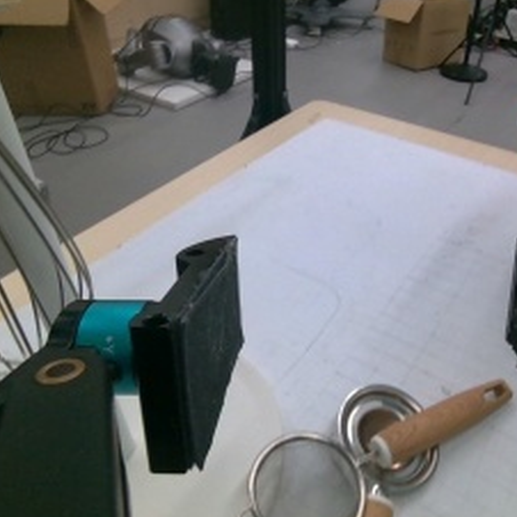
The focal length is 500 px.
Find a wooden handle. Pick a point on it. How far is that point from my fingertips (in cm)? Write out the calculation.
Where the fingertips would meet: pixel (373, 276), depth ≈ 11.2 cm
Wooden handle: pixel (433, 426), depth ≈ 32.4 cm
Forward = object depth - fingertip depth = 32.4 - 11.2 = 21.2 cm
Right of the fingertips ≈ 6.0 cm
Down from the fingertips ≈ 11.1 cm
Distance = sqrt(forward^2 + right^2 + down^2) = sqrt(21.2^2 + 6.0^2 + 11.1^2) = 24.7 cm
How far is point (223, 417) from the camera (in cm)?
33.7
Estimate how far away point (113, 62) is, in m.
2.278
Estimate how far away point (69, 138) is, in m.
2.011
